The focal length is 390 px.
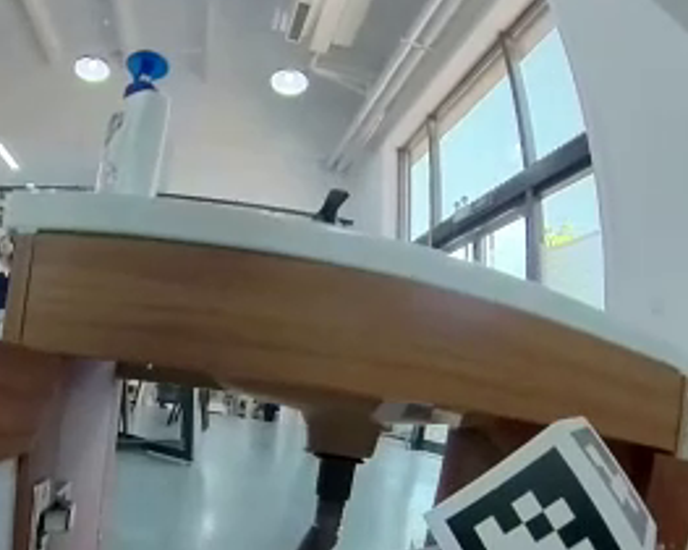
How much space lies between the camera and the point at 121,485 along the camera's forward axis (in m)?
1.100

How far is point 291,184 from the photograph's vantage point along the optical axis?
281.99 inches

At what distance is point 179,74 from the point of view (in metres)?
6.523

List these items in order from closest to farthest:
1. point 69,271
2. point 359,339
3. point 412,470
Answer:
point 69,271
point 359,339
point 412,470

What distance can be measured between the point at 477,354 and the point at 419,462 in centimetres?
354.2

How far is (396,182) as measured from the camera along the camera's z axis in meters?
6.468

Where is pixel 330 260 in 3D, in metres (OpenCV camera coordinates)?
(-0.007, -0.008, 0.247)

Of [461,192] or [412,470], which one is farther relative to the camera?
[461,192]

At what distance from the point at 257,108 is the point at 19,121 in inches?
170.32

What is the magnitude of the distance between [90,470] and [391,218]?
6.110m

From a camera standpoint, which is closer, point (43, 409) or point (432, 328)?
point (43, 409)

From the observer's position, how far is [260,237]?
0.234 metres

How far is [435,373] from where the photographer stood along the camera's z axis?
0.835 feet

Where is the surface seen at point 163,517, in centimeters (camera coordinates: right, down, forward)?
(-48.9, 70.1, 92.4)

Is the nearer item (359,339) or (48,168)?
(359,339)

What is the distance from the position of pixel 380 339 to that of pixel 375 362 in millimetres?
14

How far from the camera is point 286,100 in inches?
278.09

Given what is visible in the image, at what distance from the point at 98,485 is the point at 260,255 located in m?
0.385

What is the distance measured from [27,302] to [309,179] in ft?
23.965

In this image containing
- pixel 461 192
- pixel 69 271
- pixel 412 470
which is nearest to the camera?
pixel 69 271

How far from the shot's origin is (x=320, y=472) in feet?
1.311

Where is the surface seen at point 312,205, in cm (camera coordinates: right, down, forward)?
(-50.0, -118.3, 719.3)

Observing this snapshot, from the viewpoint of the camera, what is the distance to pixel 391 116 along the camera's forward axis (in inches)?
245.41
